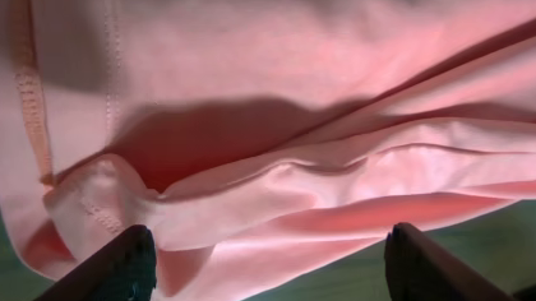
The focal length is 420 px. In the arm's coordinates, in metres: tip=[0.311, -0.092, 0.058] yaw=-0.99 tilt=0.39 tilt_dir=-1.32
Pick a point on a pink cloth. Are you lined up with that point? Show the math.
Pink cloth: at (266, 111)
Spot straight below the gripper: (212, 122)
Error right in the picture: about 0.018 m
Error up in the picture: about -0.001 m
Picture right, in the arm's axes = (cos(yaw), sin(yaw)) = (cos(-0.99), sin(-0.99)) = (0.549, -0.836)
Picture up, in the arm's axes = (-sin(yaw), cos(yaw)) = (0.836, 0.549)
Move = error right * picture right + error up * picture up = 0.018 * (0.549, -0.836) + (-0.001) * (0.836, 0.549) = (0.009, -0.016) m
New position = tip + move = (0.311, -0.092) + (0.009, -0.016) = (0.320, -0.108) m
Distance to move = sqrt(0.009^2 + (-0.016)^2) = 0.018 m
Lined up (within 0.02 m)? 0.018 < 0.02, so yes
